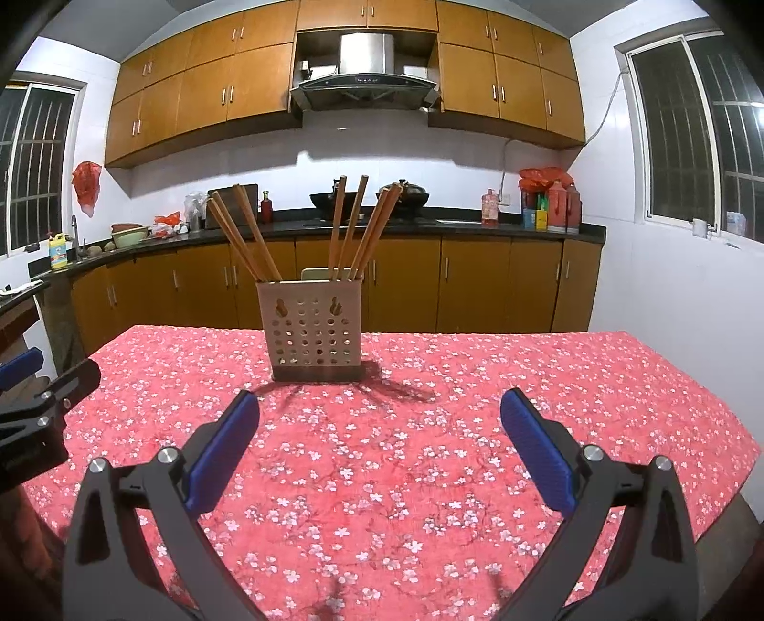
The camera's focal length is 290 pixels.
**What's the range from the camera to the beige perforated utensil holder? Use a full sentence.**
The distance between the lens and the beige perforated utensil holder is 35.9 centimeters.

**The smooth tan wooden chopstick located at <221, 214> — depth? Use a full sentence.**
From the lens, the smooth tan wooden chopstick located at <221, 214> is about 27.9 centimeters away.

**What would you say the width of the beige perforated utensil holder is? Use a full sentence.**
The width across the beige perforated utensil holder works out to 12.6 centimeters.

